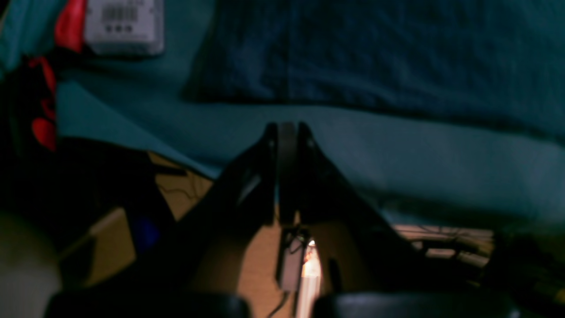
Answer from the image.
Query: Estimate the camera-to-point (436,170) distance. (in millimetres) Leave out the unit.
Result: 179
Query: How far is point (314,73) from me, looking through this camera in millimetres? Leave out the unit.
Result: 179
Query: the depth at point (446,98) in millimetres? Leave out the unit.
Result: 184
